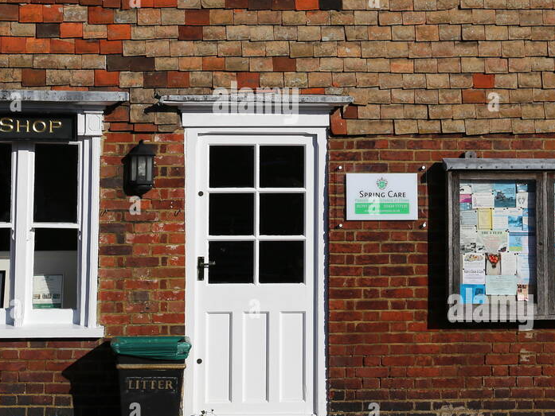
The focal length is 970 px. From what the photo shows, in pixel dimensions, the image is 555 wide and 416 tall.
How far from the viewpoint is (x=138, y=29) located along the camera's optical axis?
7.99 metres

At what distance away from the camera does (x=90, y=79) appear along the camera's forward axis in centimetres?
794

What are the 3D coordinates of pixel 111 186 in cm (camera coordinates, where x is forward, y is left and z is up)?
(797, 137, 18)

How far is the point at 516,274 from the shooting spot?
8.14 m

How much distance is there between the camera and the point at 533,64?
8196 mm

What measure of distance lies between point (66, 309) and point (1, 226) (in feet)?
2.86

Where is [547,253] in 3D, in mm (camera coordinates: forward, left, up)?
(8098, -2222, -369)

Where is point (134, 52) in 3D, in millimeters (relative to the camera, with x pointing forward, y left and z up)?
(7975, 1190, 1288)

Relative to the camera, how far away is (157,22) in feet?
26.2

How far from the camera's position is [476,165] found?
315 inches

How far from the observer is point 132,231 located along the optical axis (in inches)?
314

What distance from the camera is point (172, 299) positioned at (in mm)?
8016

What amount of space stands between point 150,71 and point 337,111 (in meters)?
1.59

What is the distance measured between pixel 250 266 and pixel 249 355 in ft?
2.37

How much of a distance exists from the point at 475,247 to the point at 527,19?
6.51 feet

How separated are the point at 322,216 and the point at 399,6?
6.21ft

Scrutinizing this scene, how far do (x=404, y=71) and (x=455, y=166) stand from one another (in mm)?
911

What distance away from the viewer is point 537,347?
8.20 meters
